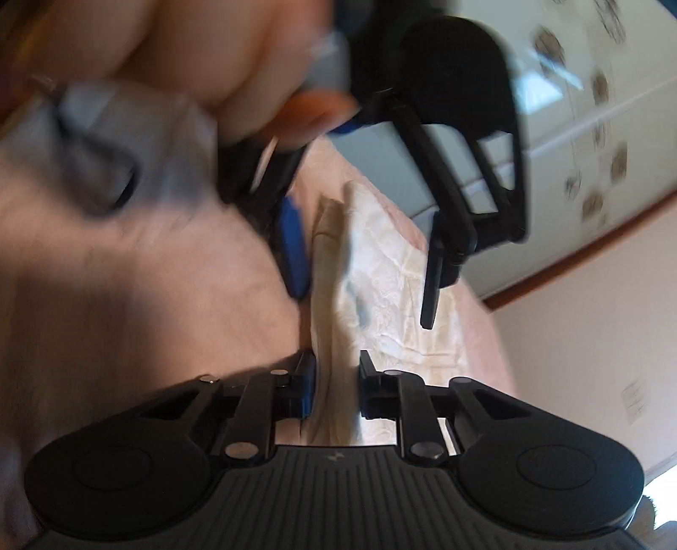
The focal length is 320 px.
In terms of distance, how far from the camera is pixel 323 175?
247 millimetres

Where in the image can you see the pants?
[389,271]

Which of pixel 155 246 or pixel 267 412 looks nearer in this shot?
pixel 267 412

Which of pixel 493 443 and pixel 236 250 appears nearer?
pixel 493 443

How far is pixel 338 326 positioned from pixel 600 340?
164.3 centimetres

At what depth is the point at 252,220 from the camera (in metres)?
0.152

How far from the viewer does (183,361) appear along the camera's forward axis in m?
0.097

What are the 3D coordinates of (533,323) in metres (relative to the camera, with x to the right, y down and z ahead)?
(1.008, 0.243, 1.406)

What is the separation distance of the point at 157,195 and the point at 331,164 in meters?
0.185

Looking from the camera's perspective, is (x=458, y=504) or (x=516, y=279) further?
(x=516, y=279)

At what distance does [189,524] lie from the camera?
0.116ft

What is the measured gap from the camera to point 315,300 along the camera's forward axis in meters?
0.149

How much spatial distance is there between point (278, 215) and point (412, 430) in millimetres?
114

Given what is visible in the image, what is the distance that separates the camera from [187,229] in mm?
120

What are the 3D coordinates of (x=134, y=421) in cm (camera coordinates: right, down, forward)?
(-4.8, 3.4, 5.8)

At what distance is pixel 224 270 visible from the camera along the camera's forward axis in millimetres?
128

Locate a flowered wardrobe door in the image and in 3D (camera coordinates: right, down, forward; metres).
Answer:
(584, 110), at (0.713, -0.488, 0.620)

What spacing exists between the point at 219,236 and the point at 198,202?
0.73 inches

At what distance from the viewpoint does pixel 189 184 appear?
0.129 m
